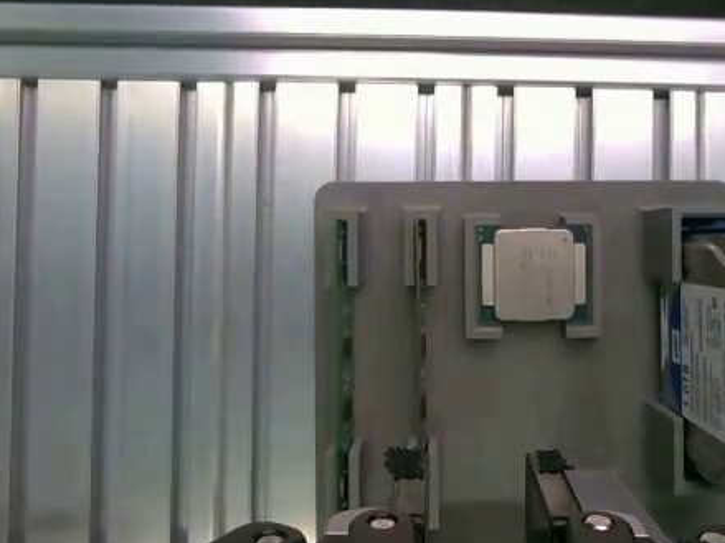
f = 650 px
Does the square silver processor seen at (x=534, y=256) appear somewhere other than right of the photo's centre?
no

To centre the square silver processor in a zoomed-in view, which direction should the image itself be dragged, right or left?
left

